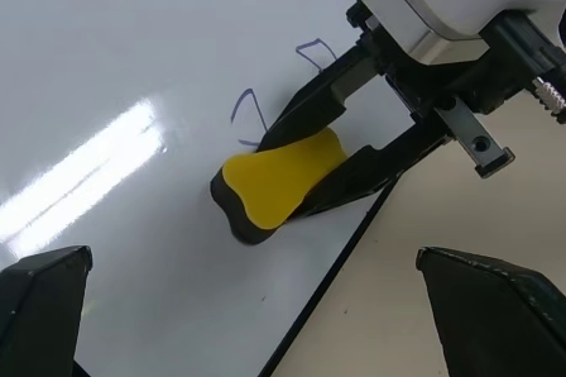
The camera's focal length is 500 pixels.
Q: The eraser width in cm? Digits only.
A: 2.9
